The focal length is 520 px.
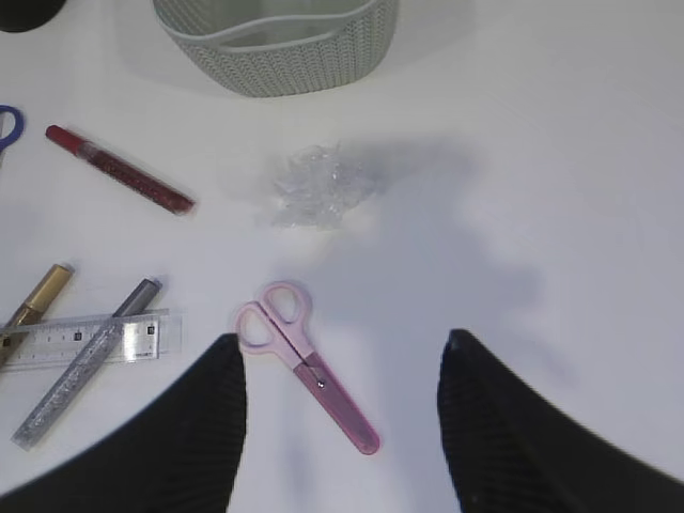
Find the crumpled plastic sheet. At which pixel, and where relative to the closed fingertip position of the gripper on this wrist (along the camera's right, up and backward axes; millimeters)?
[315, 187], offset (-19, 60, -250)

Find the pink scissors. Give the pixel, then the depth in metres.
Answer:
(308,367), 0.334 metres

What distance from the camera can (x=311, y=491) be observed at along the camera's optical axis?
0.32 m

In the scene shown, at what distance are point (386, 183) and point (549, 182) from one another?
10.9cm

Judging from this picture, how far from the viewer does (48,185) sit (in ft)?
1.30

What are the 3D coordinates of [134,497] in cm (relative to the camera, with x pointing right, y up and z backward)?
(-2.5, -3.1, -6.2)

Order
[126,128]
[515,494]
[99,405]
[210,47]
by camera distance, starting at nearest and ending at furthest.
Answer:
[515,494], [210,47], [99,405], [126,128]

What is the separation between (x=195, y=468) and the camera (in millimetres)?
83

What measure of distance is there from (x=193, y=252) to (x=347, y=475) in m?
0.18

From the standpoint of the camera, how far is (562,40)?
0.38 m

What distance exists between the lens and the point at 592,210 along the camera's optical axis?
0.34 metres

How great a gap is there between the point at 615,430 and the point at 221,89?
35.0cm

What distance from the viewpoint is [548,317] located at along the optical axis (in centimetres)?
32.9

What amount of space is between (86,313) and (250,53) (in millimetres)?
210

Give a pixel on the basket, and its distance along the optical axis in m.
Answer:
(279, 48), 0.316 m

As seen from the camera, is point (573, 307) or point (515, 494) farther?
point (573, 307)

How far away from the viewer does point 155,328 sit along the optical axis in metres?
0.34

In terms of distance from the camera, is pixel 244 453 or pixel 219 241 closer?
pixel 244 453

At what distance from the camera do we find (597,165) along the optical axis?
0.35 metres

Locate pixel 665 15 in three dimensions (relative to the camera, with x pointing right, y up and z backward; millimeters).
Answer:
(228, 157, -375)
